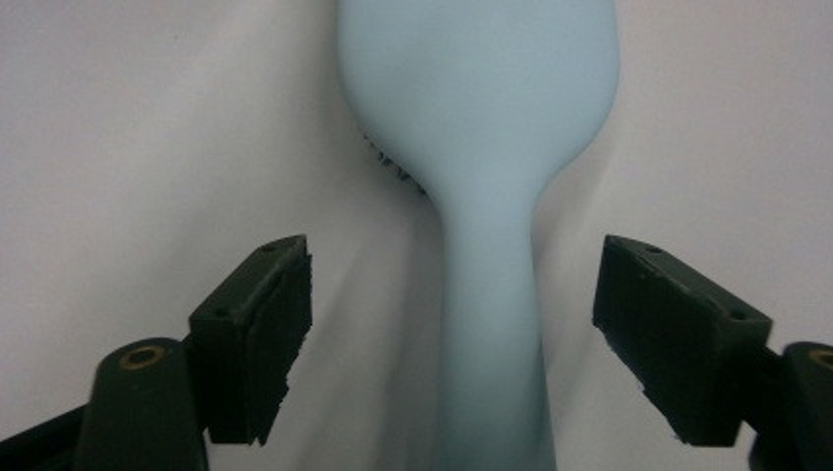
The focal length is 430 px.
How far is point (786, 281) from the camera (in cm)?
12.9
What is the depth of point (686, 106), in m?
0.144
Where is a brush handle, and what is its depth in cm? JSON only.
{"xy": [496, 430], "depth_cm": 8.7}
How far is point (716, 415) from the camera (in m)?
0.066
